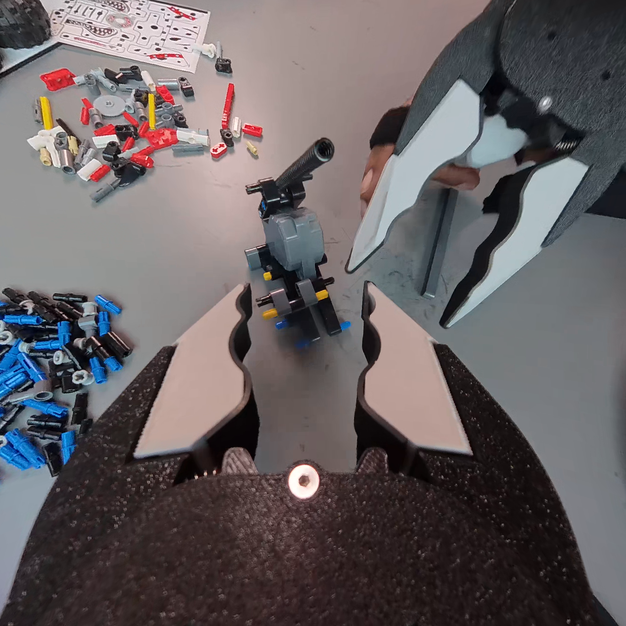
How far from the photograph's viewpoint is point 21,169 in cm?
18.7

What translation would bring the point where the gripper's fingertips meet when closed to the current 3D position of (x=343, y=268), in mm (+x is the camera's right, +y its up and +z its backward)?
(23, 20, -48)

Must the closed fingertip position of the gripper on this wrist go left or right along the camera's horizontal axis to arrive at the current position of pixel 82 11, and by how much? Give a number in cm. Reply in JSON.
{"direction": "left", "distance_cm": 21.8}

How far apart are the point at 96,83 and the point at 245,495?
339mm

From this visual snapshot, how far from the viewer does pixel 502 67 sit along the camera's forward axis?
0.12 meters

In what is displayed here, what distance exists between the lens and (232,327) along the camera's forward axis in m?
0.10

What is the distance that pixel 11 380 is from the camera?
13.9 centimetres

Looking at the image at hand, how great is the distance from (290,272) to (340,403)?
88mm

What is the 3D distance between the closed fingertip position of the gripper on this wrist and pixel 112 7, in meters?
0.36

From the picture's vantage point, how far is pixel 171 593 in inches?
1.53

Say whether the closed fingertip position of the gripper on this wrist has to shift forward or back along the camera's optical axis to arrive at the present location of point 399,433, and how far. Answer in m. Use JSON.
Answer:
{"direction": "back", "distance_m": 0.088}

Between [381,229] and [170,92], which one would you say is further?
[170,92]

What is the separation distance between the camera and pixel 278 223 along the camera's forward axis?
0.461ft

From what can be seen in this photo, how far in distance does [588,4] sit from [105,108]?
0.30 m

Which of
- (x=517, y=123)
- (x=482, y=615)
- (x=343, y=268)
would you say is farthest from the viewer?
(x=343, y=268)

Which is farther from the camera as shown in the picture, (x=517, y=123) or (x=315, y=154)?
(x=517, y=123)

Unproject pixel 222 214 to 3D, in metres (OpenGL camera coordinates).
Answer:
(-0.069, 0.076, -0.201)

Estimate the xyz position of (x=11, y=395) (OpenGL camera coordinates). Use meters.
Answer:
(-0.153, -0.042, -0.133)

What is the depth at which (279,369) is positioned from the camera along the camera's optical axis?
0.549 feet

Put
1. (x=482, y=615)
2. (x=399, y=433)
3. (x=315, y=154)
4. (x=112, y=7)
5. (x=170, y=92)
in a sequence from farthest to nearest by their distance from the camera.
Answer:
(x=112, y=7), (x=170, y=92), (x=315, y=154), (x=399, y=433), (x=482, y=615)

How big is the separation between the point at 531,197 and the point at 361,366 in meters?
0.13

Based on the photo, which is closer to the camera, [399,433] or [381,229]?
[399,433]

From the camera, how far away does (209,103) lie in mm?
239

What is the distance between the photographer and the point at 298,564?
0.137 feet

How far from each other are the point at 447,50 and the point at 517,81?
1.33 inches

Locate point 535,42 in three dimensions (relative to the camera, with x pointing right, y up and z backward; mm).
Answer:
(96, 116, -113)

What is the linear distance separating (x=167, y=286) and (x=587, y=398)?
309 millimetres
